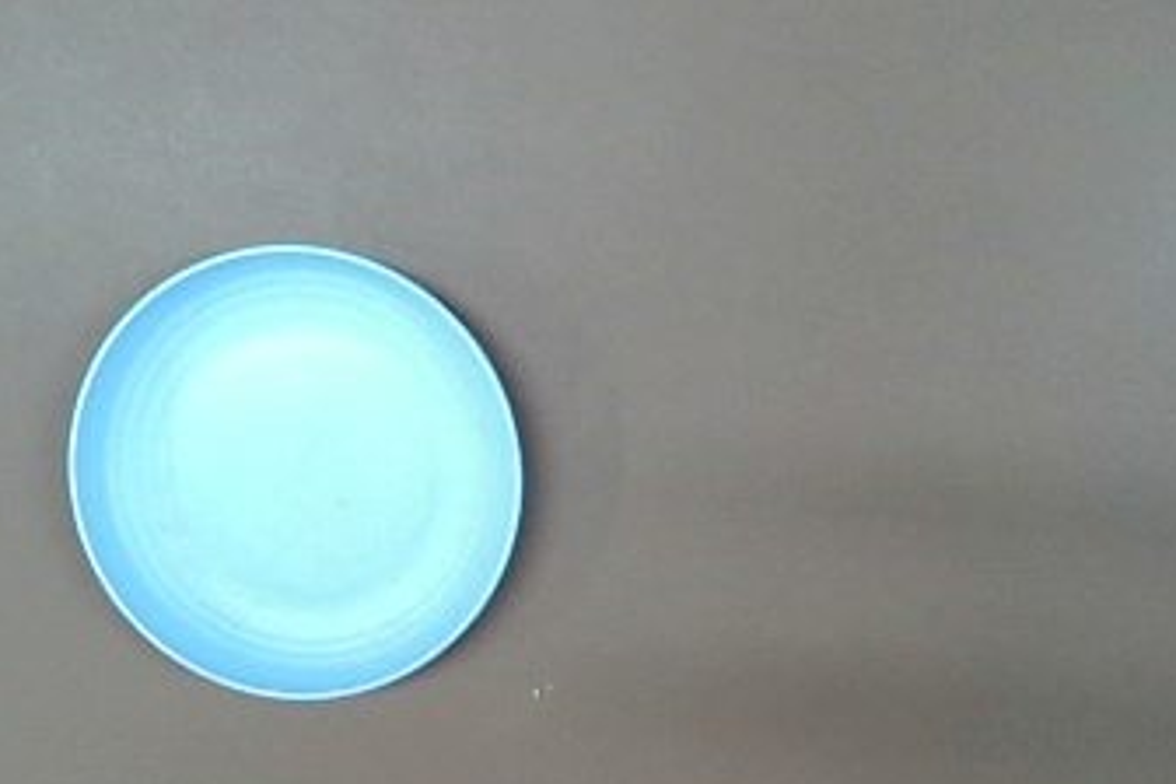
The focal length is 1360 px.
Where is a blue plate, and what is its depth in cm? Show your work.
Pixel: (295, 435)
Endpoints: (295, 246), (295, 698)
Apparent size = 698 - 246 = 452 px
Real size ≈ 19.8 cm
Distance from the camera = focal length * real size / apparent size = 1360 * 19.8 / 452 = 59.6 cm
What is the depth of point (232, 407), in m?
0.60
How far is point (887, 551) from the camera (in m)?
0.61
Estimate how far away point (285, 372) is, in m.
0.60
